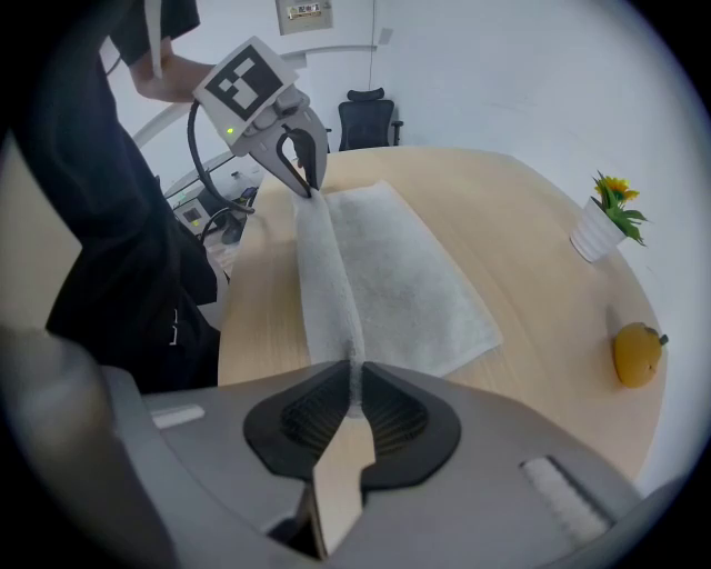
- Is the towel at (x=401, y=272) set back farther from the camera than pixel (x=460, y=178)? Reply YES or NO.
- NO.
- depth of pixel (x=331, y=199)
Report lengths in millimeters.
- Somewhere near 273 millimeters.
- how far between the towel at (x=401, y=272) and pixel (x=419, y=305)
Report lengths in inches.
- Estimated: 1.6 inches.
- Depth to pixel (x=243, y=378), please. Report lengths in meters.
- About 0.124 meters from the camera.
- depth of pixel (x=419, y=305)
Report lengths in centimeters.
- 15.5 centimeters or so.
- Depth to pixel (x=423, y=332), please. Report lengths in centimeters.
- I'd say 14.0 centimeters.
